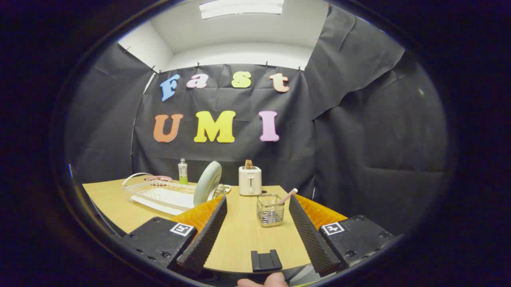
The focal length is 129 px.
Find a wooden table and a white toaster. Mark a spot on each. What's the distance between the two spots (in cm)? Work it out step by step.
Wooden table: pixel (243, 235), depth ~ 25.0 cm
White toaster: pixel (250, 180), depth ~ 64.2 cm
Difference across the image ~ 6.3 cm
Depth difference = 64.2 - 25.0 = 39.2 cm
Distance = sqrt(difference across the image**2 + depth difference**2) = sqrt(6.3**2 + 39.2**2) = 39.7 cm
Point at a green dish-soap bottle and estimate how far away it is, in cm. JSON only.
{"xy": [182, 171], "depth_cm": 69.1}
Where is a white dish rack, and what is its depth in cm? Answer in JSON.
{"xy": [165, 196], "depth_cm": 43.2}
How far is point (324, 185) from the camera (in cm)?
86.2
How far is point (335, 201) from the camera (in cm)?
69.3
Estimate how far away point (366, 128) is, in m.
0.49
